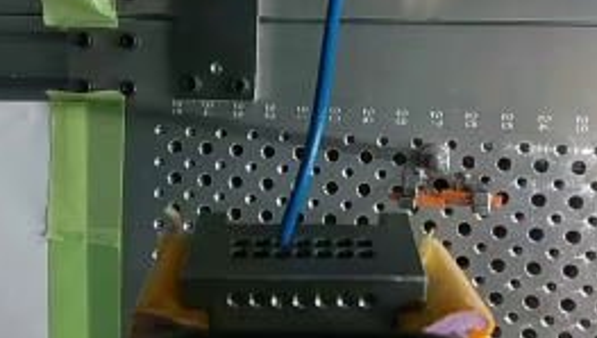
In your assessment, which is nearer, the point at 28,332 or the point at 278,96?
the point at 278,96

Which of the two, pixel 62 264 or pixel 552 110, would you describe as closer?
pixel 552 110

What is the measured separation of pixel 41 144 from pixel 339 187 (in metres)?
0.196

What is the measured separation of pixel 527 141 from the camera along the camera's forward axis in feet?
1.295

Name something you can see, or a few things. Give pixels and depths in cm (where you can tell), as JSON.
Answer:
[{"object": "dark grey connector", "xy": [303, 266], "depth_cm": 11.5}, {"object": "blue cable", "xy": [325, 75]}]

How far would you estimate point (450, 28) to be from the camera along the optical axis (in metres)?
0.395

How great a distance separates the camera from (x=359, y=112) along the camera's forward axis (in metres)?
0.408

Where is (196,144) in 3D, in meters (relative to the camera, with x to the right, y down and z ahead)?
(-0.064, -0.016, 0.426)

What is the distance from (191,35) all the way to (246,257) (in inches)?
12.55

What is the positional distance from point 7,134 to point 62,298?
0.371ft

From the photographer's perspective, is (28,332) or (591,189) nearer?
(591,189)

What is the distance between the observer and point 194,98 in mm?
418

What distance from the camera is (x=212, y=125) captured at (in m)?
0.423

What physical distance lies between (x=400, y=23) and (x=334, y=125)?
7.1 centimetres

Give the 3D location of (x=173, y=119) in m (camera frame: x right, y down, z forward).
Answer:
(-0.078, -0.031, 0.427)

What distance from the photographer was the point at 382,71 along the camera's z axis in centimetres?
40.4

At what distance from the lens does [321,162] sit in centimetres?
41.5

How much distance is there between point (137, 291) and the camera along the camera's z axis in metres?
0.443
